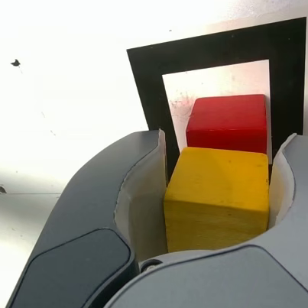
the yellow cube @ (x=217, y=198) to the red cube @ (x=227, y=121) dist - 5.8 cm.
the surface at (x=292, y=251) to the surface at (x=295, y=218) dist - 1.0 cm.
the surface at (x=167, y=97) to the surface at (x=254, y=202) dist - 10.5 cm.
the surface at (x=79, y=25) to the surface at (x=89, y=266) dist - 15.3 cm.
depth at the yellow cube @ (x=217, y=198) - 10.7 cm.
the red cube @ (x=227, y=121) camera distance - 15.2 cm.
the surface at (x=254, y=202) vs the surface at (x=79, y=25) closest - The surface at (x=254, y=202).
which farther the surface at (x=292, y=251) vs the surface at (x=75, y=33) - The surface at (x=75, y=33).
